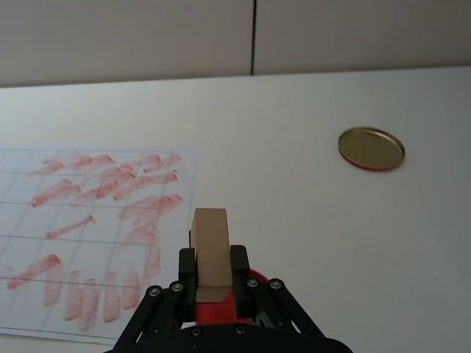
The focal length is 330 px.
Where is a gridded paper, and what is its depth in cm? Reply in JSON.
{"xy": [64, 215], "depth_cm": 32.0}
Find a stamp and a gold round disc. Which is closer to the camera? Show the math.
Stamp: pixel (211, 249), depth ≈ 17.0 cm
Gold round disc: pixel (371, 149), depth ≈ 36.0 cm
Comparison: 17.0 < 36.0
Closer: stamp
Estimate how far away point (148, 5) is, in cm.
40.4
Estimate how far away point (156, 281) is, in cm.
27.0
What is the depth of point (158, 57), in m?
0.459
